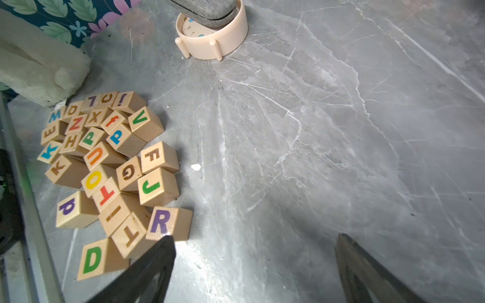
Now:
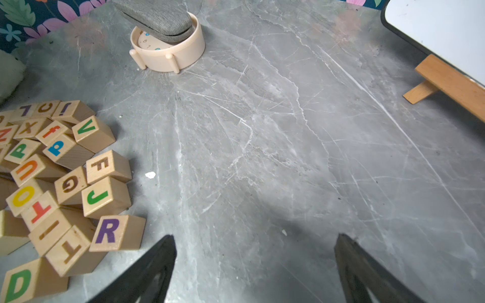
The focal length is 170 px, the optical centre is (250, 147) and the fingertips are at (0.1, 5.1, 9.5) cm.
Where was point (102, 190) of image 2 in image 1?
[154, 181]
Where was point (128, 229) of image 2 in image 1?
[178, 222]
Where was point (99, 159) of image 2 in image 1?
[151, 150]
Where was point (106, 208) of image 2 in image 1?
[159, 198]
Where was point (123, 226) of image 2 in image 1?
[174, 219]
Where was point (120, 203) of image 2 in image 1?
[170, 194]
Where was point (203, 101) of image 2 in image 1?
[246, 91]
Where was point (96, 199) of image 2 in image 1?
[150, 189]
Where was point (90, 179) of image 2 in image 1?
[144, 168]
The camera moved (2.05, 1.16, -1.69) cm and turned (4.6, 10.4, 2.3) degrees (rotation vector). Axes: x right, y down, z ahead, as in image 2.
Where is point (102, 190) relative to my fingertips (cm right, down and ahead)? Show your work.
Match in image 1: (154, 181)
Lens distortion: small
Corrected for the turn = (154, 181) rotated by (-4.6, -10.4, -2.3) degrees = (107, 206)
Shift in y = 206 - 190 = 16 px
Pixels from centre = 206 - 147 = 59 px
Depth = (focal length · move down - pixels from centre · move ahead) / shift = (170 · 1.16 - 59 · (-1.69)) / 16 = (197.2 - (-99.71)) / 16 = 296.91 / 16 = 18.6 cm
Right of the camera ≈ -16.3 cm
Down from the camera ≈ 4.4 cm
Offset = (right, down, depth) - fingertips = (-16.3, 4.4, 18.6) - (0.1, 5.1, 9.5) = (-16.4, -0.7, 9.1) cm
Would closing now pinch that exact spot? no
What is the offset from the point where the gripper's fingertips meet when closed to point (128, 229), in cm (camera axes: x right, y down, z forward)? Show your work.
Match in image 1: (178, 222)
Lens distortion: small
Corrected for the turn = (178, 222) rotated by (-4.6, -10.4, -2.3) degrees = (138, 252)
Shift in y = 252 - 229 = 23 px
Pixels from centre = 252 - 147 = 105 px
Depth = (focal length · move down - pixels from centre · move ahead) / shift = (170 · 1.16 - 105 · (-1.69)) / 23 = (197.2 - (-177.45)) / 23 = 374.65 / 23 = 16.3 cm
Right of the camera ≈ -11.7 cm
Down from the camera ≈ 7.4 cm
Offset = (right, down, depth) - fingertips = (-11.7, 7.4, 16.3) - (0.1, 5.1, 9.5) = (-11.8, 2.3, 6.8) cm
Would closing now pinch that exact spot? no
